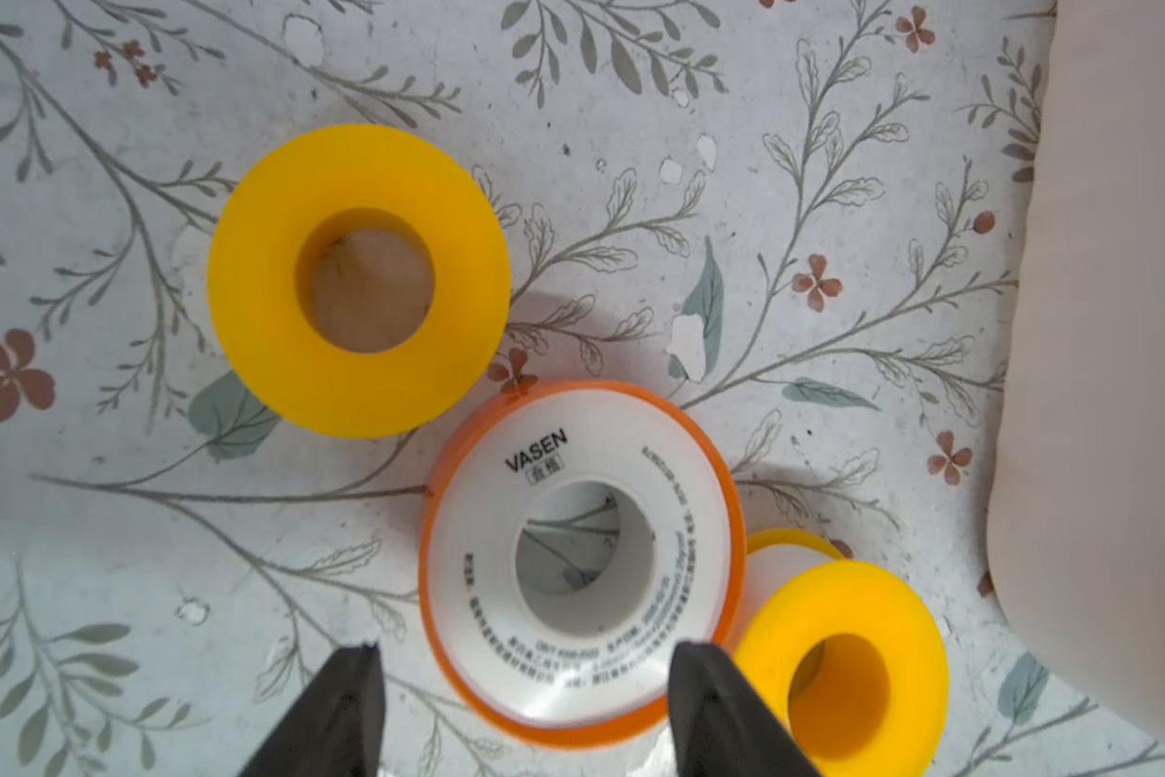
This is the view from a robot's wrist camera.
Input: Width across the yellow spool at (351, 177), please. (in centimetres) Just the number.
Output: 5.7
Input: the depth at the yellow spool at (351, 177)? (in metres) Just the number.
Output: 0.126
